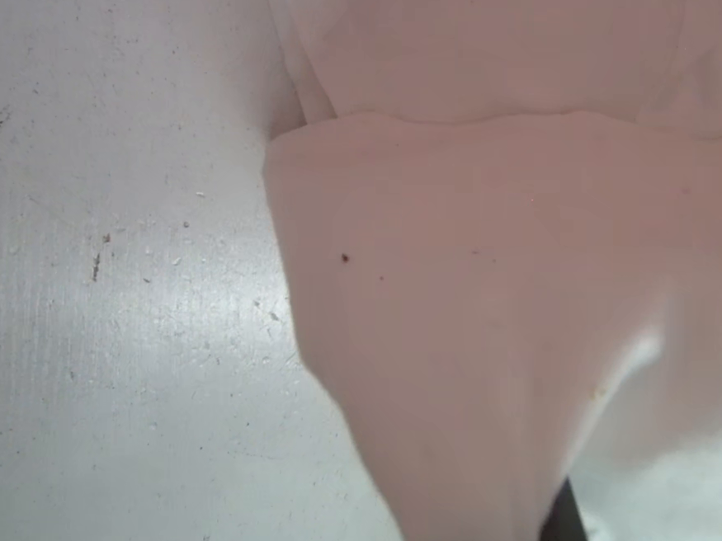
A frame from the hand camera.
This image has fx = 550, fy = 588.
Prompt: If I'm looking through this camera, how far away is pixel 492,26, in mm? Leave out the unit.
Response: 222

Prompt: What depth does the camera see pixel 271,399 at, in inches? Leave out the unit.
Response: 11.0

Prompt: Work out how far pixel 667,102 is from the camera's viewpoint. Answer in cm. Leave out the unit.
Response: 25.1

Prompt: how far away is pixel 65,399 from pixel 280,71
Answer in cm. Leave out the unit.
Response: 14.5

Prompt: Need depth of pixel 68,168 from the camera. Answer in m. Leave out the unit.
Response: 0.224

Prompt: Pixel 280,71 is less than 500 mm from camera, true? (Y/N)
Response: Y

